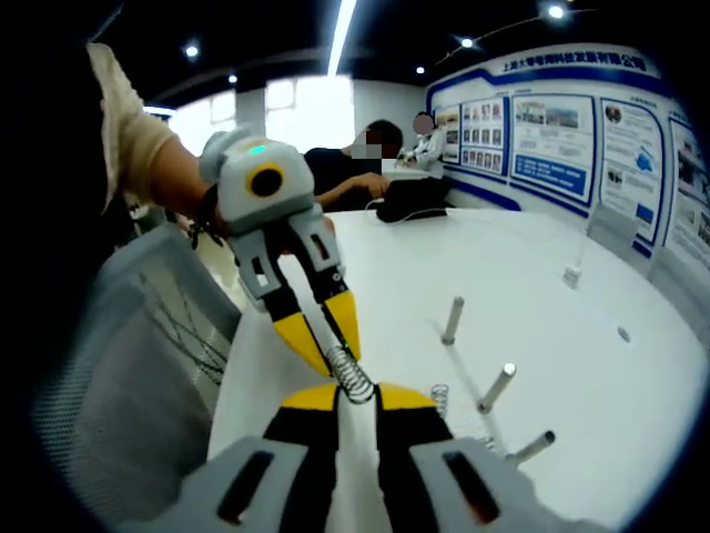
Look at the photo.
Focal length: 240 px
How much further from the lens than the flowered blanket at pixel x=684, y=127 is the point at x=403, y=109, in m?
No flowered blanket in view
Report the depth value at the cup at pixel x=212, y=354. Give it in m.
No cup visible
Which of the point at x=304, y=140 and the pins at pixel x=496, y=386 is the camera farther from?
The point at x=304, y=140
